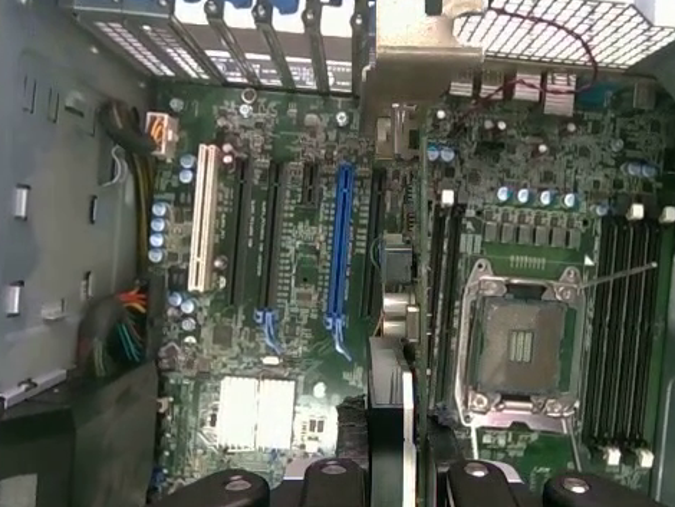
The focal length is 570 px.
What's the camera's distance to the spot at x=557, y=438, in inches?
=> Somewhere near 13.5 inches.
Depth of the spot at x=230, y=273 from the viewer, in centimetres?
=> That's 34.4 centimetres.
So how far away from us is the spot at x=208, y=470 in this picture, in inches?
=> 13.7 inches, roughly.
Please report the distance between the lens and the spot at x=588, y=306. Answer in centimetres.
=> Its depth is about 34.1 centimetres.
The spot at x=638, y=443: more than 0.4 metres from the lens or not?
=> no
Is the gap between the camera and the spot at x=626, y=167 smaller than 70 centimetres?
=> yes
